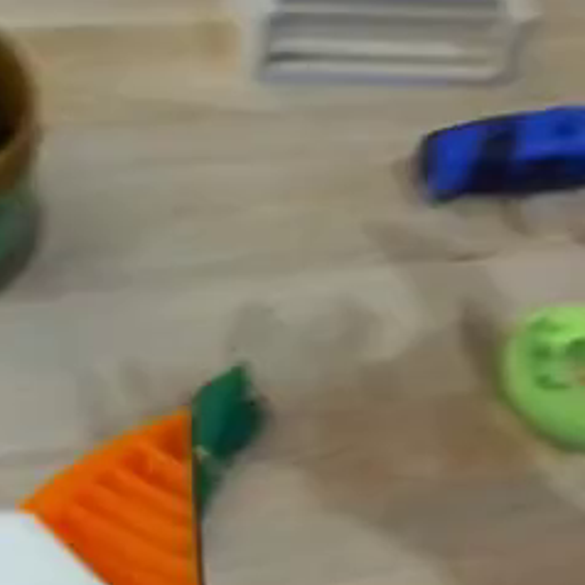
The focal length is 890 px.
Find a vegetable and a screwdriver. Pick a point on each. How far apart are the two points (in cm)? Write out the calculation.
Vegetable: at (222, 416), depth ≈ 42.9 cm
Screwdriver: at (569, 143), depth ≈ 55.0 cm
Gap across the image ≈ 27.2 cm
Depth gap = 55.0 - 42.9 = 12.1 cm
Total distance = sqrt(gap across the image^2 + depth gap^2) = sqrt(27.2^2 + 12.1^2) = 29.8 cm
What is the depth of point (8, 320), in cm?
47.2
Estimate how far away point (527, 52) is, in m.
0.66
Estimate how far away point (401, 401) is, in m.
0.48
